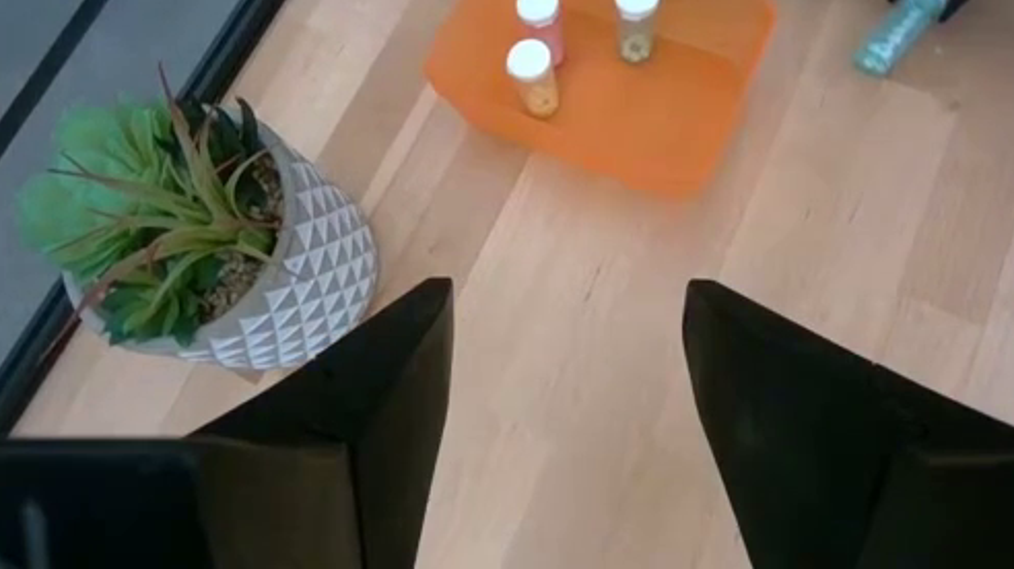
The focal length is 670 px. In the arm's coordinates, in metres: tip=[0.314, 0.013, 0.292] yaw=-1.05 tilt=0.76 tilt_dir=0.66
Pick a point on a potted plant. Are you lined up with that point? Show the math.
Potted plant: at (196, 229)
Going straight down, the gripper lands at: (596, 439)
Error right in the image ≈ -0.170 m
Error up in the image ≈ 0.081 m
Image right, in the arm's axes = (cos(yaw), sin(yaw)) = (cos(-1.05), sin(-1.05)) = (0.498, -0.867)
Image up, in the arm's axes = (-sin(yaw), cos(yaw)) = (0.867, 0.498)
Move = error right × image right + error up × image up = -0.170 × (0.498, -0.867) + 0.081 × (0.867, 0.498) = (-0.014, 0.188) m
Goal = tip + move = (0.314, 0.013) + (-0.014, 0.188) = (0.300, 0.201) m
Length of the move = √((-0.014)² + 0.188²) = 0.189 m
Lined up (within 0.02 m)? 0.189 ≥ 0.02, so no
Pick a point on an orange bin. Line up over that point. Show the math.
Orange bin: at (639, 126)
Going straight down, the gripper lands at: (596, 439)
Error right in the image ≈ 0.040 m
Error up in the image ≈ 0.196 m
Image right, in the arm's axes = (cos(yaw), sin(yaw)) = (cos(-1.05), sin(-1.05)) = (0.498, -0.867)
Image up, in the arm's axes = (-sin(yaw), cos(yaw)) = (0.867, 0.498)
Move = error right × image right + error up × image up = 0.040 × (0.498, -0.867) + 0.196 × (0.867, 0.498) = (0.190, 0.063) m
Goal = tip + move = (0.314, 0.013) + (0.190, 0.063) = (0.504, 0.076) m
Length of the move = √(0.190² + 0.063²) = 0.200 m
Lined up to begin with (within 0.02 m)? 0.200 ≥ 0.02, so no
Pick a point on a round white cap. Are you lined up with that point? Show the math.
Round white cap: at (538, 1)
Going straight down, the gripper lands at: (596, 439)
Error right in the image ≈ -0.020 m
Error up in the image ≈ 0.254 m
Image right, in the arm's axes = (cos(yaw), sin(yaw)) = (cos(-1.05), sin(-1.05)) = (0.498, -0.867)
Image up, in the arm's axes = (-sin(yaw), cos(yaw)) = (0.867, 0.498)
Move = error right × image right + error up × image up = -0.020 × (0.498, -0.867) + 0.254 × (0.867, 0.498) = (0.210, 0.144) m
Goal = tip + move = (0.314, 0.013) + (0.210, 0.144) = (0.524, 0.157) m
Length of the move = √(0.210² + 0.144²) = 0.255 m
Lined up (within 0.02 m)? 0.255 ≥ 0.02, so no
